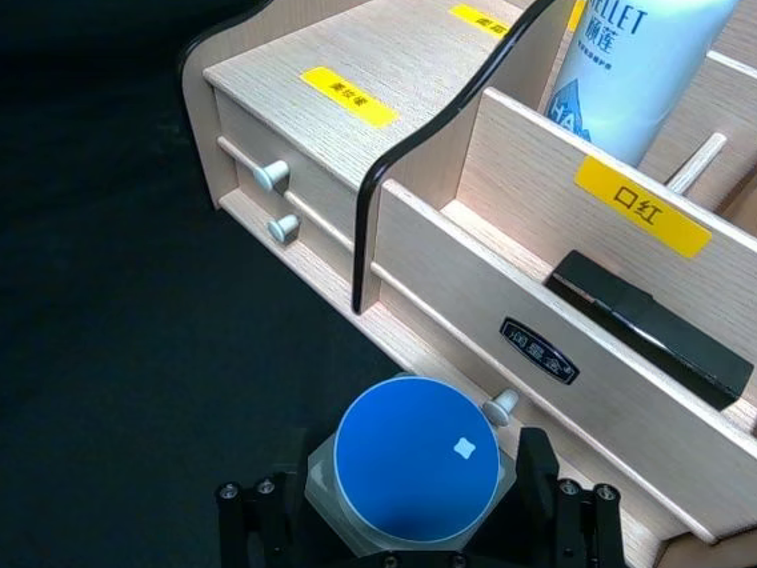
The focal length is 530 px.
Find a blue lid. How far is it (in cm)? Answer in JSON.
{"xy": [416, 448], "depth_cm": 16.9}
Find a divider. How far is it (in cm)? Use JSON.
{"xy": [752, 298], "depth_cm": 17.4}
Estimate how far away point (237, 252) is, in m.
0.28
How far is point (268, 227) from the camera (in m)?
0.26
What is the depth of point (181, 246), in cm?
27.6
